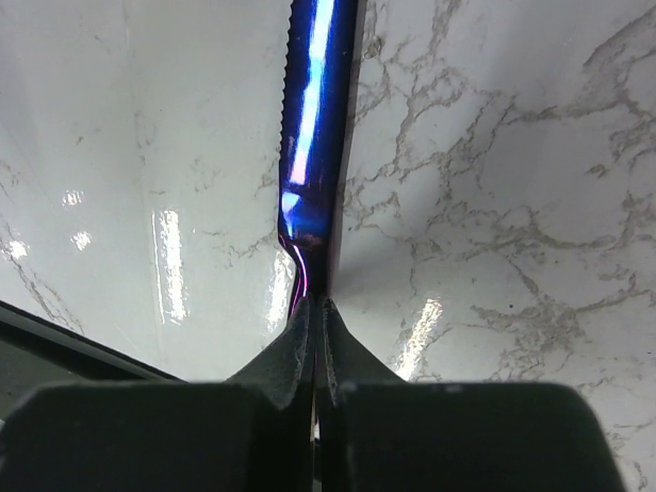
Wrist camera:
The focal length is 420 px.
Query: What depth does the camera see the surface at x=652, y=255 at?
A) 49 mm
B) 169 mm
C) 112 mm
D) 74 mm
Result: C
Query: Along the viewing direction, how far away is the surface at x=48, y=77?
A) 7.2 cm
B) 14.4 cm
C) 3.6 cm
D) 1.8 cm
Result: B
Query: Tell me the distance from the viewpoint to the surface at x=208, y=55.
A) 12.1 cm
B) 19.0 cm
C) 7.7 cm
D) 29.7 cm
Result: A
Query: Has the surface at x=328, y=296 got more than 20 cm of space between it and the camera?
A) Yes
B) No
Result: B
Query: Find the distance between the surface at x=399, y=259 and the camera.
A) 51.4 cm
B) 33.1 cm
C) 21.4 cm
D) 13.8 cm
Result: D
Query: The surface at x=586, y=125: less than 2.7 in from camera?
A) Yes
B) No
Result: B
